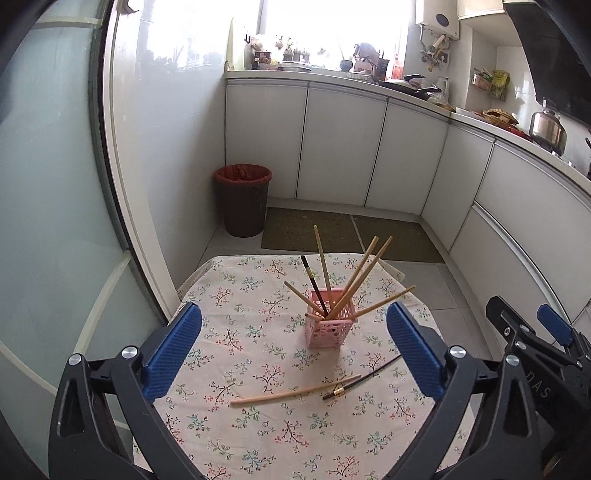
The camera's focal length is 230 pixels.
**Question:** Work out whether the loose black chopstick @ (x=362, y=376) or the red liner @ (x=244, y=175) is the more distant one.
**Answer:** The red liner

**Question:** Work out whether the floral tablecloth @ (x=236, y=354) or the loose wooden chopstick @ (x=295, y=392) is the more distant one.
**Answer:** The floral tablecloth

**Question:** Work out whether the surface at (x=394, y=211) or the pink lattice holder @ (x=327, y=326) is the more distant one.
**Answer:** The surface at (x=394, y=211)

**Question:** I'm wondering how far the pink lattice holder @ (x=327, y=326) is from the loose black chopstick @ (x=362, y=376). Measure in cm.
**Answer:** 13.2 centimetres

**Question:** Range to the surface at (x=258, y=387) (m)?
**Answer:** 0.334 metres

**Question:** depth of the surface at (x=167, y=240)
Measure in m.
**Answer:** 0.639 metres

